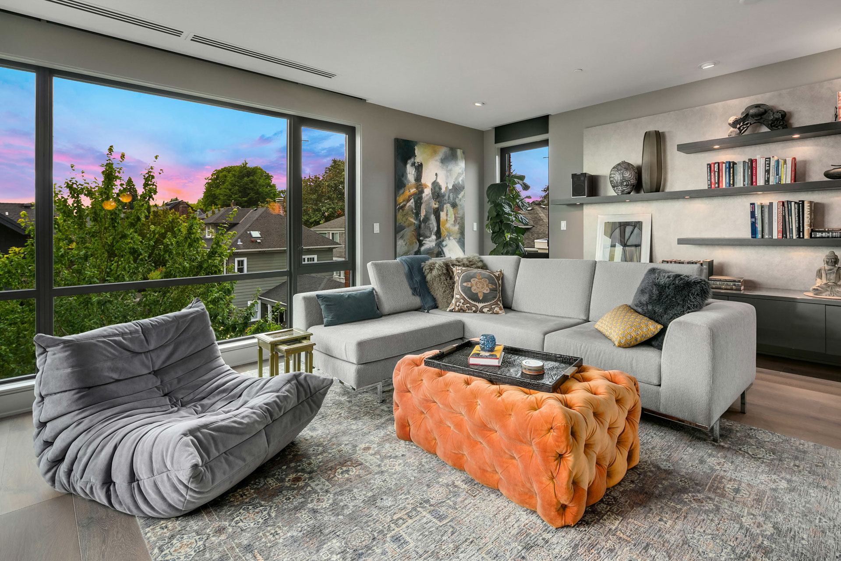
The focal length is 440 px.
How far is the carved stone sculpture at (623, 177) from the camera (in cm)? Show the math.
Edges: (622, 160), (622, 194)
Physical size ≈ 34.7 cm
Apparent size = 194 - 160 = 34 px
Depth = focal length · physical size / apparent size = 440 · 34.7 / 34 = 449.1 cm
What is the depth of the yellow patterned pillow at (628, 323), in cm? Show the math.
Edges: (609, 311), (644, 341)
Physical size ≈ 27.3 cm
Apparent size = √((644 - 609)² + (341 - 311)²) = 46 px
Depth = focal length · physical size / apparent size = 440 · 27.3 / 46 = 261.1 cm
